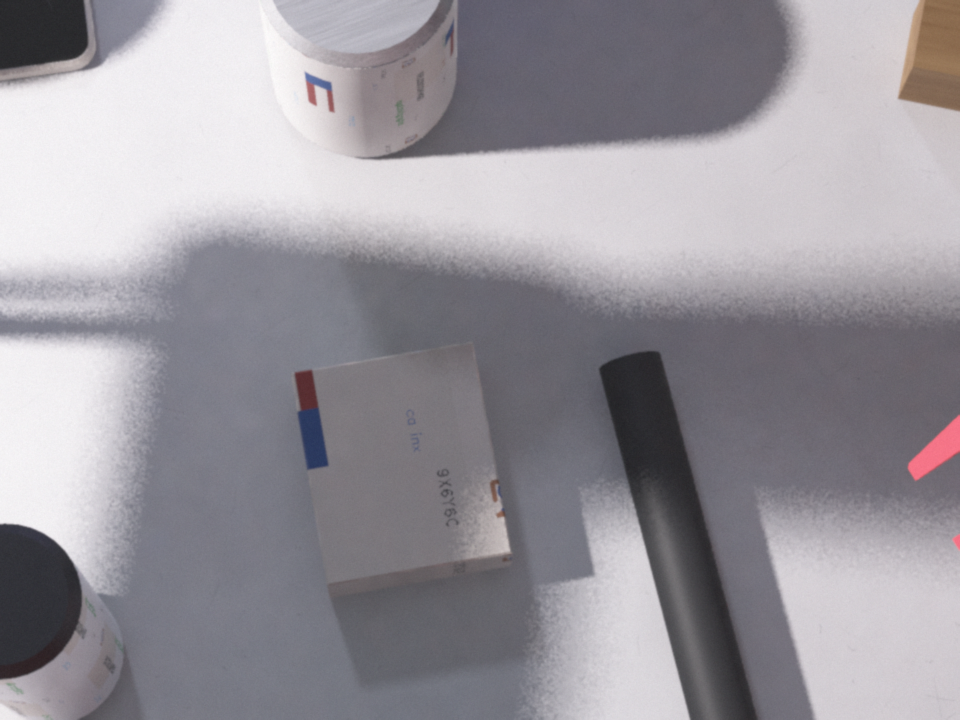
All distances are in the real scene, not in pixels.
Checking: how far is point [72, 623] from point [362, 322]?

0.213 metres

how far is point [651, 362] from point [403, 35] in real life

0.163 metres

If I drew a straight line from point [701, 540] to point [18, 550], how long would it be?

0.266 metres

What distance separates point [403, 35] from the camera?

1.000 metres

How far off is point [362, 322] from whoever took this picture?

1.087 metres

